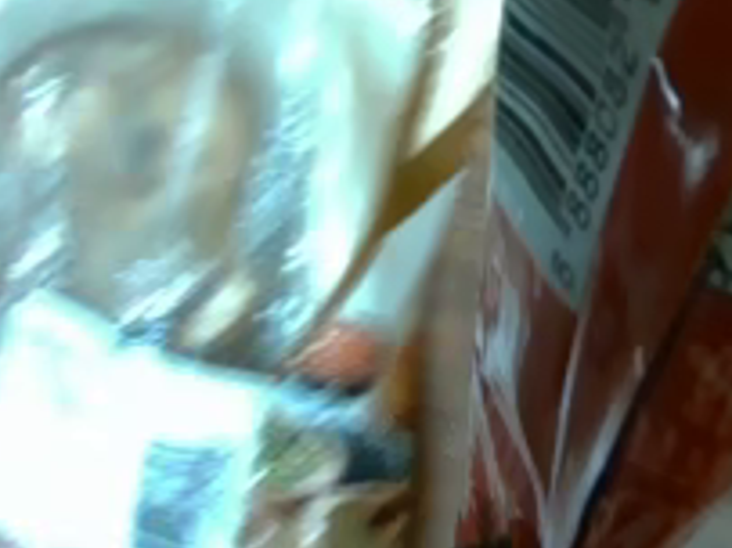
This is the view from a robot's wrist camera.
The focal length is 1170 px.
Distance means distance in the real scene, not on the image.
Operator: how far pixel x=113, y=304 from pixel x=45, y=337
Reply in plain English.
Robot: The segment joining pixel x=113, y=304 and pixel x=45, y=337 has a length of 0.014 metres.
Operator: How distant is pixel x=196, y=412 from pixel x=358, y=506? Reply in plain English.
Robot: The distance of pixel x=358, y=506 from pixel x=196, y=412 is about 0.030 metres.
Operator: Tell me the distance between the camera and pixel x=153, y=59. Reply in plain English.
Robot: The z-distance from the camera to pixel x=153, y=59 is 0.191 metres.
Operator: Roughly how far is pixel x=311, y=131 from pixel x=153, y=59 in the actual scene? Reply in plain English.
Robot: Measured in 3D, the distance from pixel x=311, y=131 to pixel x=153, y=59 is 0.028 metres.
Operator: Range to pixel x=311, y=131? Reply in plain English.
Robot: The range from the camera to pixel x=311, y=131 is 0.186 metres.
